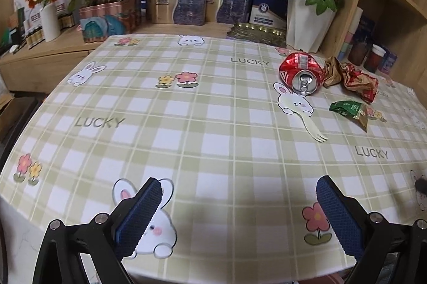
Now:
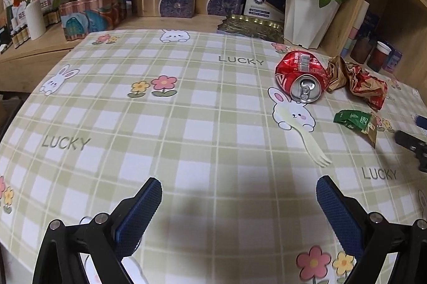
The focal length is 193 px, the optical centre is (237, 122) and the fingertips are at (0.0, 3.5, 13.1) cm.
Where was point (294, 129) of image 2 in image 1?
[295, 113]
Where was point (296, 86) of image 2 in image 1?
[296, 80]
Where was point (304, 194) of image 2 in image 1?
[306, 161]
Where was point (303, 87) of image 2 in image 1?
[302, 81]
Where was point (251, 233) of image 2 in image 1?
[263, 184]
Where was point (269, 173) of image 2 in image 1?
[277, 144]
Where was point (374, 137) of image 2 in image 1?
[365, 122]
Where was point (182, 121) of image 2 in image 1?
[205, 105]
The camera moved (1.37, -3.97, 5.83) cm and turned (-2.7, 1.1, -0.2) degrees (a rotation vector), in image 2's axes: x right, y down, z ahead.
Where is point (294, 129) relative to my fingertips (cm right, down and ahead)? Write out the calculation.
In image 1: (295, 113)
Lens distortion: small
Without the rotation = (295, 113) rotated by (2.7, -1.1, 0.2) degrees = (291, 104)
Shift in y = 104 - 129 = -25 px
Pixels from centre = 104 - 122 = -18 px
Depth = (focal length · move down - pixels from centre · move ahead) / shift = (193 · (-3.97) - (-18) · 5.83) / (-25) = (-766.21 - (-104.94)) / (-25) = -661.27 / (-25) = 26.5 cm
Right of the camera ≈ 8.0 cm
Down from the camera ≈ 0.9 cm
Offset = (right, down, depth) - fingertips = (8.0, 0.9, 26.5) - (0.0, 3.5, 13.1) = (8.0, -2.6, 13.4) cm
Between the fingers? no
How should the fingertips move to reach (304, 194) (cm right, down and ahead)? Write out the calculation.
In image 1: (306, 161)
Lens distortion: too large to triangulate
Estimated depth ≈ 20.2 cm
Right of the camera ≈ 7.8 cm
Down from the camera ≈ 8.3 cm
Offset = (right, down, depth) - fingertips = (7.8, 8.3, 20.2) - (0.0, 3.5, 13.1) = (7.8, 4.8, 7.1) cm
Between the fingers? no
